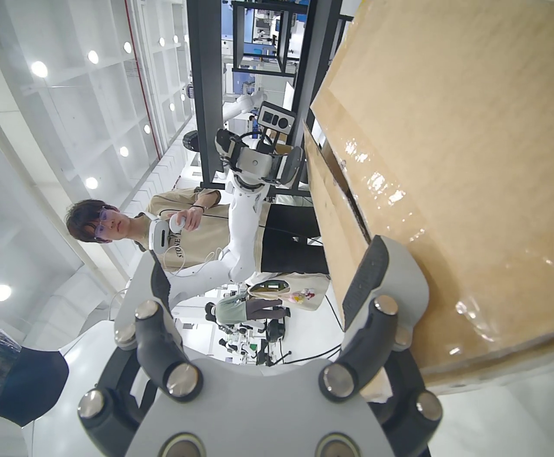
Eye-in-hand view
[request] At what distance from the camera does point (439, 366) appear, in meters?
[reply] 0.075 m.
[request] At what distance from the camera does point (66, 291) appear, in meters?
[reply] 2.371 m.
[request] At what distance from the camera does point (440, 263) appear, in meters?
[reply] 0.080 m.
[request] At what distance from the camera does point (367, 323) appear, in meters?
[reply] 0.070 m.
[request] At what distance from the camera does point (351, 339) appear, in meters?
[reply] 0.070 m.
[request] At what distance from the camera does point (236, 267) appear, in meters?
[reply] 0.607 m.
